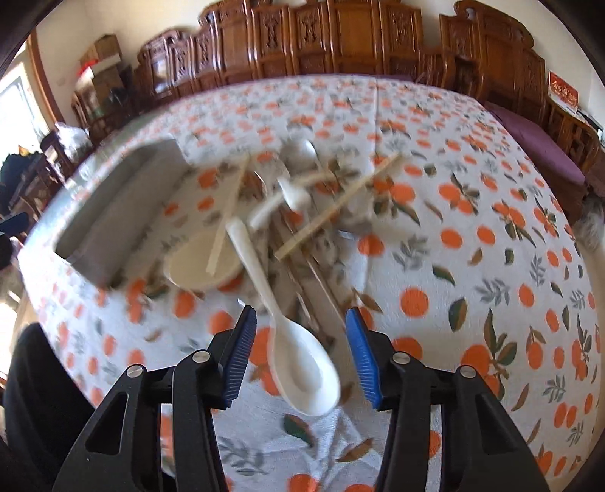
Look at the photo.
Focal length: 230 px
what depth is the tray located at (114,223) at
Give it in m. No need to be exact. 0.18 m.
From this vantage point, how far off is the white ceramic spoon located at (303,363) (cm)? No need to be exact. 13 cm.
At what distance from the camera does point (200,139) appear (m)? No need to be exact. 0.35 m.
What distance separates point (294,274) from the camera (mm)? 168 mm.
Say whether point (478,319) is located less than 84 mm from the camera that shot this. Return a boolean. False
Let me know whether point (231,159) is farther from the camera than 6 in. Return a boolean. True
